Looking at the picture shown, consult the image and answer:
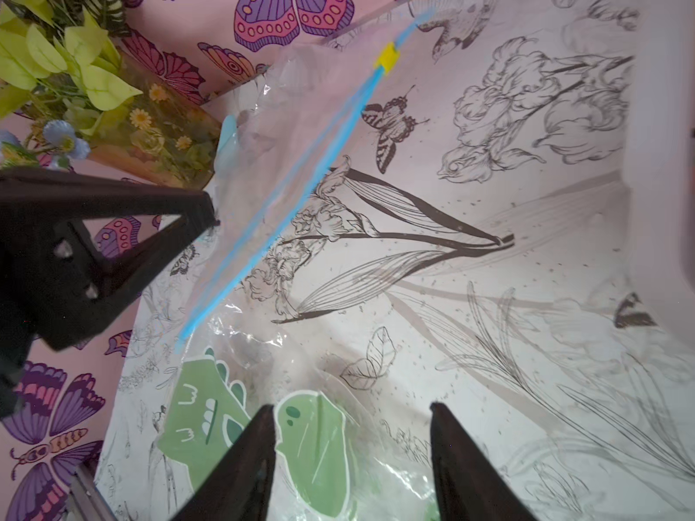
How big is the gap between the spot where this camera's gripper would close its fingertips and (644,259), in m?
0.118

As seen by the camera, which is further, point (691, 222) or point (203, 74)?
point (203, 74)

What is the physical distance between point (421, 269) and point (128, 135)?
448 mm

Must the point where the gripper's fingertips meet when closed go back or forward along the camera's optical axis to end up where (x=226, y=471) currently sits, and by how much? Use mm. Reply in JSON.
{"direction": "back", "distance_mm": 27}

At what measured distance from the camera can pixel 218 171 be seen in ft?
1.617

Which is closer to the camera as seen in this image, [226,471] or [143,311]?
[226,471]

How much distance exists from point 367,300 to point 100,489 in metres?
0.610

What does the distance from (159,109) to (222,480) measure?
1.699 feet

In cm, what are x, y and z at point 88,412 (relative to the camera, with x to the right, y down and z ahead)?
(-52.3, 28.7, 60.4)

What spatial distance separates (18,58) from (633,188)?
58.2 cm

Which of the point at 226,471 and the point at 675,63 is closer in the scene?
the point at 226,471

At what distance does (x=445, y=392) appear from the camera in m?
0.233

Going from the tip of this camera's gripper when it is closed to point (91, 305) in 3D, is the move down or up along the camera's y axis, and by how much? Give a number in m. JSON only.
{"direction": "up", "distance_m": 0.031}

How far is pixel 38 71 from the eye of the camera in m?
0.354

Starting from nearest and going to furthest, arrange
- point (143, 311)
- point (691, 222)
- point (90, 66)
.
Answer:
1. point (691, 222)
2. point (90, 66)
3. point (143, 311)

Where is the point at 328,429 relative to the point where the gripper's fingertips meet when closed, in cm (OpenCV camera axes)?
(-1.9, 8.7, 15.9)

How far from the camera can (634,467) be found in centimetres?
16.8

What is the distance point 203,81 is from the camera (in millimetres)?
598

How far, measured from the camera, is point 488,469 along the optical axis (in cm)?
6.8

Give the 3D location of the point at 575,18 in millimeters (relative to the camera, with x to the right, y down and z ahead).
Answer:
(186, -184, 233)

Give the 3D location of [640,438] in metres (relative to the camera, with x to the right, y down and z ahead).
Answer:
(0.170, 0.096, 0.168)

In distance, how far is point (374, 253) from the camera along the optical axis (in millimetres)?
297

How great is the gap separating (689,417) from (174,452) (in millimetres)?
492

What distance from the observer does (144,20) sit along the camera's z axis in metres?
0.480

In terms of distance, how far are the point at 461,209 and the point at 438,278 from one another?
60 millimetres

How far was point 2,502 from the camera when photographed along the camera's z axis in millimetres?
516

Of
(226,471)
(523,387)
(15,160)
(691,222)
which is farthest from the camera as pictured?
(15,160)
